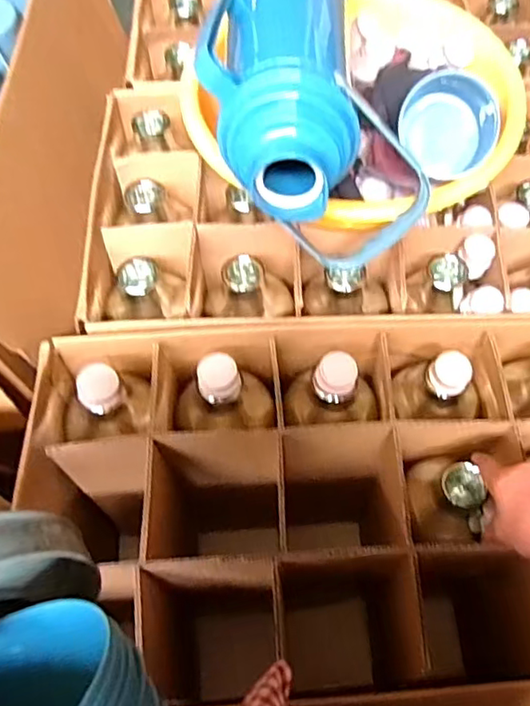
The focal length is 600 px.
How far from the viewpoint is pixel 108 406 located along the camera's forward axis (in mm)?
615

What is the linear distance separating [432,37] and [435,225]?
0.218 m

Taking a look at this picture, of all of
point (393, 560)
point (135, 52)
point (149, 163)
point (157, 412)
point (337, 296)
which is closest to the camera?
point (393, 560)

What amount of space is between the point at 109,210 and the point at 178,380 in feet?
0.837

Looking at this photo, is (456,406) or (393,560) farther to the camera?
(456,406)

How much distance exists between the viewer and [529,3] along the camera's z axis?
928 mm

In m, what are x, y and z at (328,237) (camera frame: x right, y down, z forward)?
(0.076, -0.133, 0.714)

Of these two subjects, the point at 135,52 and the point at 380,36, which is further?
the point at 135,52

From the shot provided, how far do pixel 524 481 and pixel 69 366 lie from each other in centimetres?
47.0

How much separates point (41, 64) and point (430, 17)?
46.8cm

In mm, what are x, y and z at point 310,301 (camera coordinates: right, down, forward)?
(55, -58, 709)

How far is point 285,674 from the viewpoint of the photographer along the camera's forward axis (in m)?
0.396

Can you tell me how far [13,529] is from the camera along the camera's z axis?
275 mm

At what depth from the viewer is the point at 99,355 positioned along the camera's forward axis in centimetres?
66.2

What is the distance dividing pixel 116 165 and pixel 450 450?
0.542 m

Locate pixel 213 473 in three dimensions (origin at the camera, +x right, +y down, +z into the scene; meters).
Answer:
(-0.053, 0.128, 0.628)

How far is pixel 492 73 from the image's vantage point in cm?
67.6

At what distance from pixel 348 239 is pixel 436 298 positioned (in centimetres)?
12.3

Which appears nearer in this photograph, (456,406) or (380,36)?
(456,406)

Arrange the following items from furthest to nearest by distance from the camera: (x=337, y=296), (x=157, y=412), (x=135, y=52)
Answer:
(x=135, y=52) > (x=337, y=296) > (x=157, y=412)

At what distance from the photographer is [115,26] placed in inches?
39.00

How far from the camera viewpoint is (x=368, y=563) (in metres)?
0.524

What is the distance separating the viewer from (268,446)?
584 millimetres
